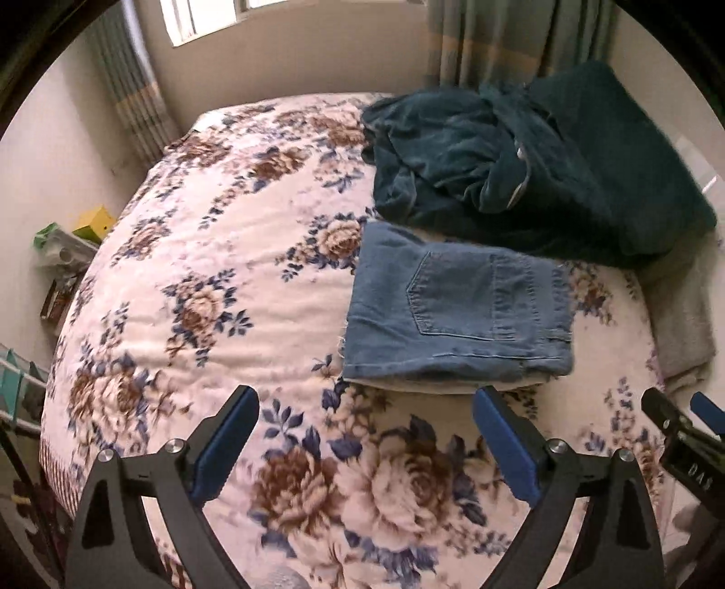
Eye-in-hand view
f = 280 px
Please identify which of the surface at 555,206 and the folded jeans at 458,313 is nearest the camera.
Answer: the folded jeans at 458,313
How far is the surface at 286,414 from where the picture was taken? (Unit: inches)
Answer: roughly 14.5 inches
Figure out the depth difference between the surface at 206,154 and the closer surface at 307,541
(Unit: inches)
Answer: roughly 17.6 inches
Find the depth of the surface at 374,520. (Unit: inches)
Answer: roughly 11.7 inches
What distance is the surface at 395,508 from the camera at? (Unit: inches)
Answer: roughly 12.0 inches
